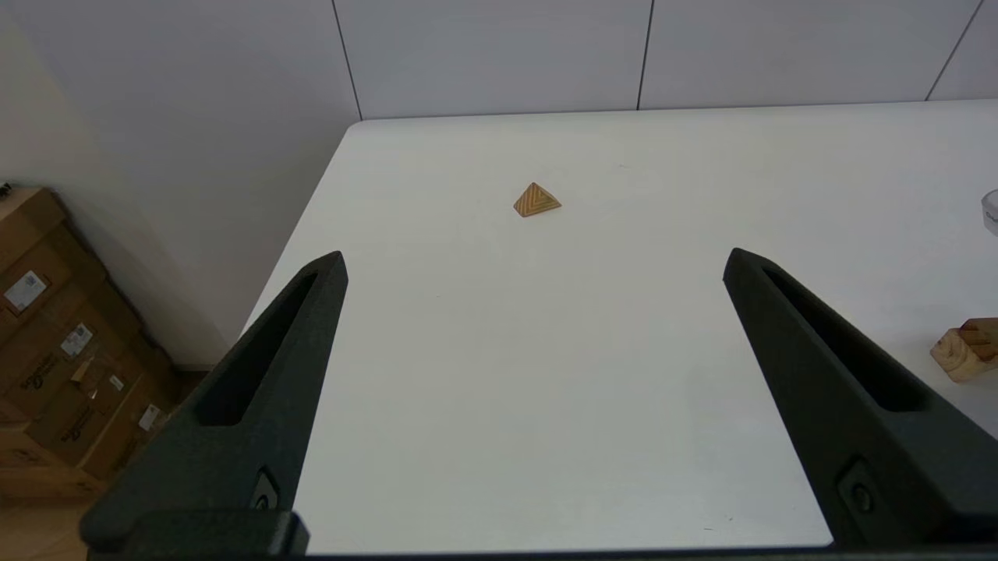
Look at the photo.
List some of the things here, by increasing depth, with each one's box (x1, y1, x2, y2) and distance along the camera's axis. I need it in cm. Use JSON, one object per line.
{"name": "small wooden pyramid", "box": [513, 182, 561, 217], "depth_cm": 55.7}
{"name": "brown cardboard box", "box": [0, 188, 65, 271], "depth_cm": 84.9}
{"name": "brown cardboard box", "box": [0, 226, 102, 344], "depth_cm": 85.4}
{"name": "brown cardboard box", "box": [0, 283, 140, 422], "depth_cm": 87.7}
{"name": "brown cardboard box", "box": [0, 383, 108, 468], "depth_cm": 92.5}
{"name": "brown cardboard box", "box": [0, 467, 106, 499], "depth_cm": 98.9}
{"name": "brown cardboard box", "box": [119, 334, 179, 403], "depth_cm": 109.7}
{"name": "brown cardboard box", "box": [79, 374, 172, 481], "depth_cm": 110.1}

